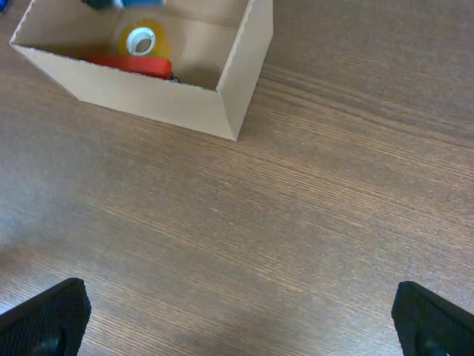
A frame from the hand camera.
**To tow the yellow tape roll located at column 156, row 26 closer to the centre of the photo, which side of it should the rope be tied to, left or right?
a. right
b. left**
a.

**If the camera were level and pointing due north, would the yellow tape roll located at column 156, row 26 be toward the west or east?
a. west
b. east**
a.

